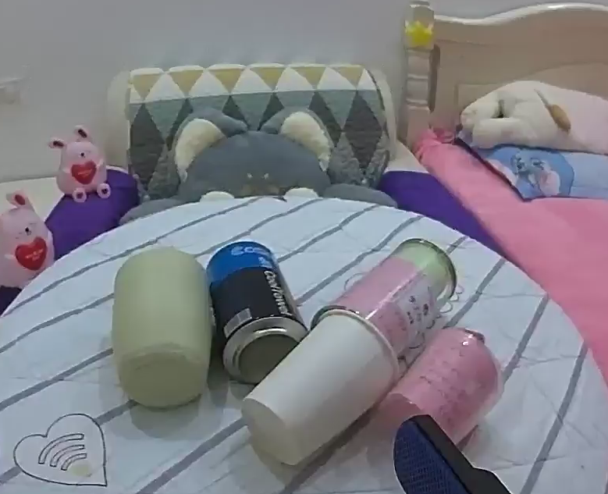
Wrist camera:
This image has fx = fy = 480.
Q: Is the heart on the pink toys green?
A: No, the hearts on the pink toys are red.
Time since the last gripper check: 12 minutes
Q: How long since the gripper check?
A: 12 minutes
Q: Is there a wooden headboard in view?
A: Yes, there is a pale headboard at the upper right.
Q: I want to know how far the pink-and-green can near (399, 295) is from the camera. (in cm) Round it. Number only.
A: 35
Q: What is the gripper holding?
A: It doesn't appear to be holding anything, though its tip is close to a pink container.
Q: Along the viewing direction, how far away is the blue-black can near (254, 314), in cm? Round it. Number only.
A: 33
